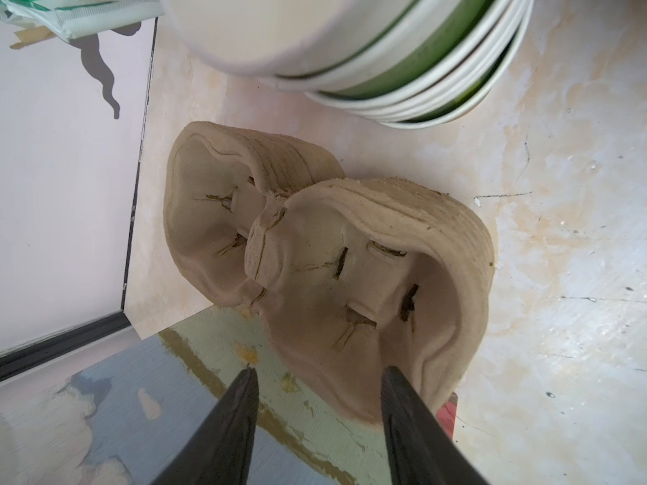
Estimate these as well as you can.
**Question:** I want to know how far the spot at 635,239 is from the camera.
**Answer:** 17.2 centimetres

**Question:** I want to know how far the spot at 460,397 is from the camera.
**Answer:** 24.7 centimetres

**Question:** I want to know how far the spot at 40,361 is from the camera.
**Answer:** 53.1 centimetres

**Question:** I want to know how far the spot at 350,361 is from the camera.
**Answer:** 15.7 centimetres

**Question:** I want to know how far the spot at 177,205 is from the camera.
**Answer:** 18.9 centimetres

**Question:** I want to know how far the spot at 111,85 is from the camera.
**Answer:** 40.6 centimetres

